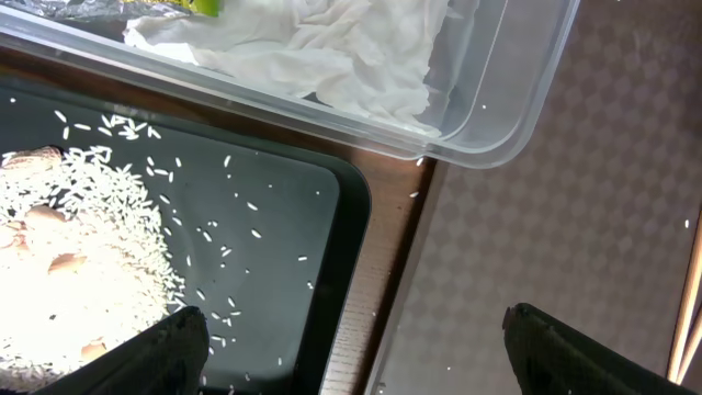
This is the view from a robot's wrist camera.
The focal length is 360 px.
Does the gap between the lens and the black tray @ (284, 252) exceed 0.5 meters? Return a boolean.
False
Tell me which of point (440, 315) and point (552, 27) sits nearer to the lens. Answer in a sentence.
Of point (440, 315) and point (552, 27), the one in front from the camera's view is point (552, 27).
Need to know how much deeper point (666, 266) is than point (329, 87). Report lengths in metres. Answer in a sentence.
Point (666, 266) sits deeper in the scene than point (329, 87), by 0.092 meters.
